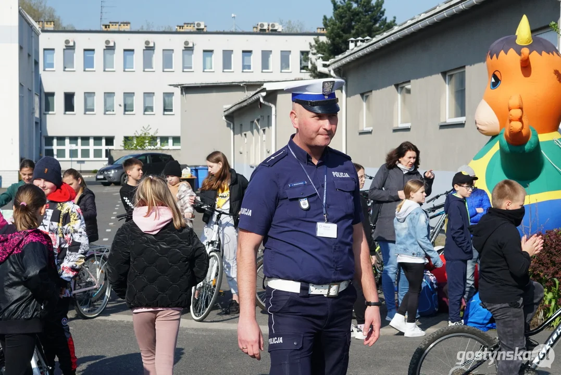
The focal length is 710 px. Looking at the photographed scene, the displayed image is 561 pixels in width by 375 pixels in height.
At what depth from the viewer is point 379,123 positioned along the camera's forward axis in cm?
1900

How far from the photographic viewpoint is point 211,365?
649cm

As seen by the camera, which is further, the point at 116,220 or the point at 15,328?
the point at 116,220

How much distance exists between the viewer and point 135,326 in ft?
16.7

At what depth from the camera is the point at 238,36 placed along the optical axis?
6362 cm

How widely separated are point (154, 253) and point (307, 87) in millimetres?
1883

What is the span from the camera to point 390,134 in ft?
59.5

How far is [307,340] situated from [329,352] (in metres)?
0.20

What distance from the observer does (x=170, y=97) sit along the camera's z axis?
62750 millimetres

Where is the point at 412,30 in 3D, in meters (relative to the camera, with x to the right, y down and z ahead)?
(2.85, -3.39, 15.42)

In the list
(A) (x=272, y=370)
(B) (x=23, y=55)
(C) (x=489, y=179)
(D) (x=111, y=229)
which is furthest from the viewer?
(B) (x=23, y=55)

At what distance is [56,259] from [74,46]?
5945 centimetres

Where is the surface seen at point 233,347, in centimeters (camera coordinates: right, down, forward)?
(-47, 160, 716)

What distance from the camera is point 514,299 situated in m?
5.05

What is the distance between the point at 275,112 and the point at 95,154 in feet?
144

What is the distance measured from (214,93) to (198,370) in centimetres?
3588

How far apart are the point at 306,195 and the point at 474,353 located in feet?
7.29

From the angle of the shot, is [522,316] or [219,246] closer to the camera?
[522,316]

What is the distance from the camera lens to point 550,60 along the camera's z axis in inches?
329

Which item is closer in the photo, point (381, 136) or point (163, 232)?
point (163, 232)

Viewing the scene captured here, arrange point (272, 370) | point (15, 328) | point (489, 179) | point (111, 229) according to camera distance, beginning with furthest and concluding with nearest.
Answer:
point (111, 229), point (489, 179), point (15, 328), point (272, 370)

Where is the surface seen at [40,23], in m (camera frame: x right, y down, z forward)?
(-22.34, -15.27, 66.56)

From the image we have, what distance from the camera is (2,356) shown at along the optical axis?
522 centimetres
